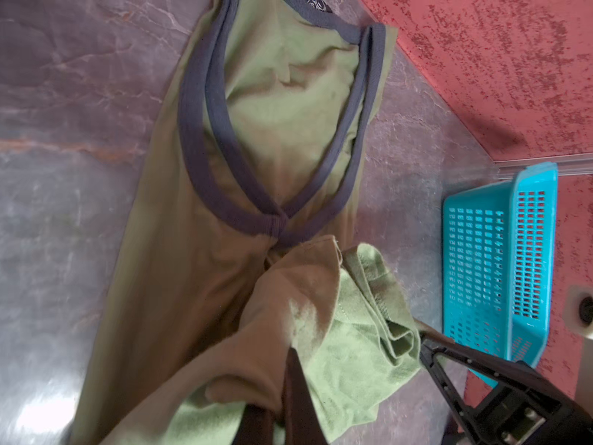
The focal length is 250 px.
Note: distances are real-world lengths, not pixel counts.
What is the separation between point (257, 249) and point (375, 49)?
0.870ft

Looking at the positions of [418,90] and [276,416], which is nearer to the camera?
[276,416]

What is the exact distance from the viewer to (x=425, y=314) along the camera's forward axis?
1.510 feet

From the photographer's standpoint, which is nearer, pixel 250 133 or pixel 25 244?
pixel 25 244

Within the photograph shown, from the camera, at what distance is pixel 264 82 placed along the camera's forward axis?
0.229m

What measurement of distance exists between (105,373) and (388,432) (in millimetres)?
426

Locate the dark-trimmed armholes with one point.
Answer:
(271, 134)

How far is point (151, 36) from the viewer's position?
17.0 cm

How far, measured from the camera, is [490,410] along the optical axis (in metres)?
0.196

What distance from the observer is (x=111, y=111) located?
0.158 metres

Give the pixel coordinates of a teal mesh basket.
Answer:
(494, 270)

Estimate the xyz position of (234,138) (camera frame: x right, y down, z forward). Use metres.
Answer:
(-0.055, -0.068, 0.212)

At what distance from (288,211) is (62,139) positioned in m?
0.180

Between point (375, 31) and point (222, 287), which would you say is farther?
point (375, 31)

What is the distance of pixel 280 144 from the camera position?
24.5 centimetres

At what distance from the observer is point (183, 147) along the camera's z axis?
0.618ft

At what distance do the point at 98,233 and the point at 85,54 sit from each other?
0.355 ft

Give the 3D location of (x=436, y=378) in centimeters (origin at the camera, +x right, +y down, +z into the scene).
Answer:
(11.2, 11.7, 21.1)

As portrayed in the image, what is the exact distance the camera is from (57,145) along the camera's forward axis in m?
0.143
